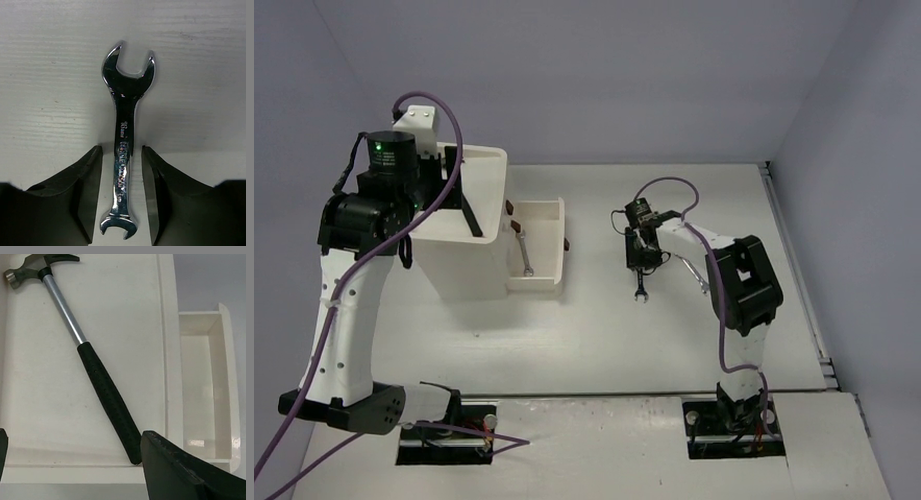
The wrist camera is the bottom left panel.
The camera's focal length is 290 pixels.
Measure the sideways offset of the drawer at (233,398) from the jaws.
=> 23.1 centimetres right
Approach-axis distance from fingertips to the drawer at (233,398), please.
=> 20.4 centimetres
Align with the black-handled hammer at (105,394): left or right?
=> Right
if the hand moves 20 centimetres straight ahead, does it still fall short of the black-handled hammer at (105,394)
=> No
